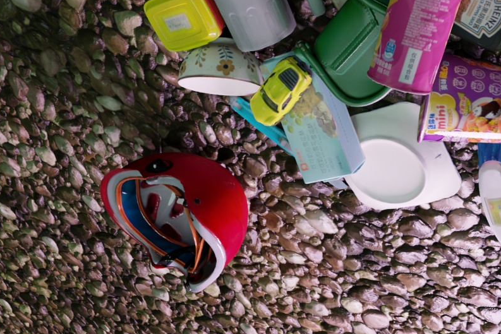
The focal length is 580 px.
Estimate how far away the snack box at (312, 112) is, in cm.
75.1
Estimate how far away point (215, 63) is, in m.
0.733
